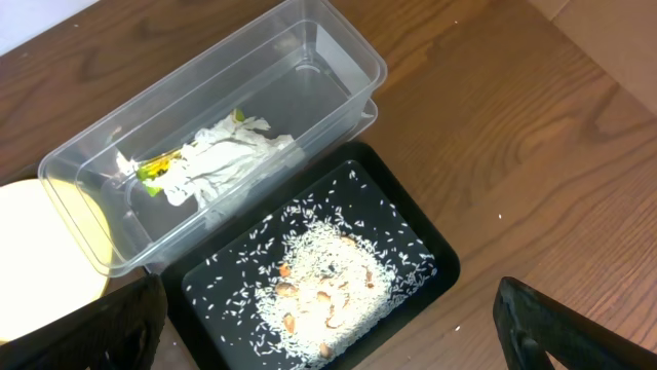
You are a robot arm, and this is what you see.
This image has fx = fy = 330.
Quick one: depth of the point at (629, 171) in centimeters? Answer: 42.0
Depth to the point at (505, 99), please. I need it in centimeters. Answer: 44.1
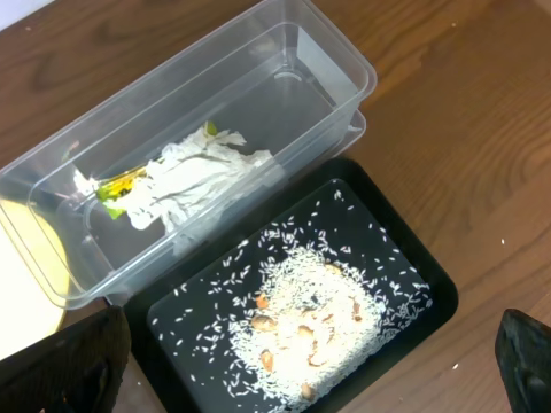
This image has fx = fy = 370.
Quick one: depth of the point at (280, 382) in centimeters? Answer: 36.0
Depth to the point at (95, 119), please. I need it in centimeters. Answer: 33.2
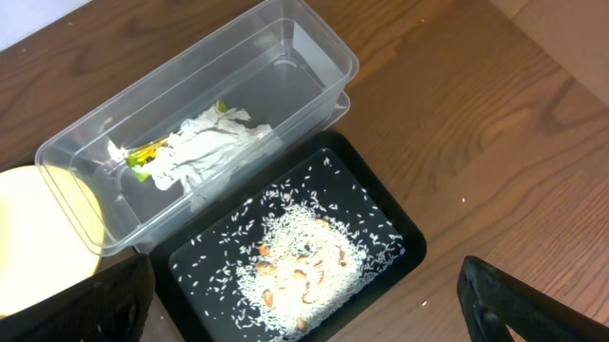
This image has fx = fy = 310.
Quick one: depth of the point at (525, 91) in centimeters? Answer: 44.3
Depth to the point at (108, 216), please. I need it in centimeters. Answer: 33.4
